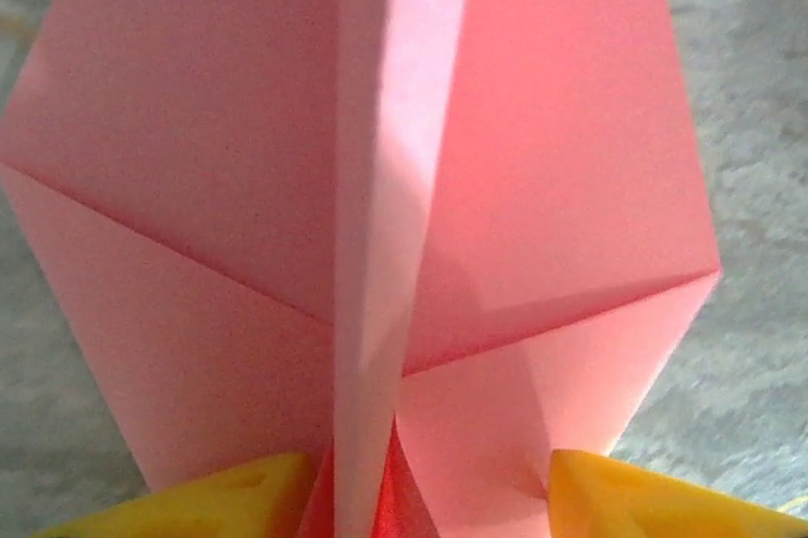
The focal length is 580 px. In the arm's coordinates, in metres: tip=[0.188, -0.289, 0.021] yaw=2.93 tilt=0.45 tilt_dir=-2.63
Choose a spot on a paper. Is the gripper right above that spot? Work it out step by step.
Paper: pixel (352, 182)
Where the gripper would land: (426, 480)
Offset right in the image ≈ -0.011 m
Offset up in the image ≈ 0.048 m
Image right, in the arm's axes = (cos(yaw), sin(yaw)) = (cos(2.93), sin(2.93)) = (-0.978, 0.210)
Image up, in the arm's axes = (-sin(yaw), cos(yaw)) = (-0.210, -0.978)
Move = offset right × image right + offset up × image up = -0.011 × (-0.978, 0.210) + 0.048 × (-0.210, -0.978) = (0.001, -0.049) m
New position = tip + move = (0.188, -0.289) + (0.001, -0.049) = (0.189, -0.338) m
Distance to move = √(0.001² + (-0.049)²) = 0.049 m
Lined up (within 0.02 m)? 0.049 ≥ 0.02, so no
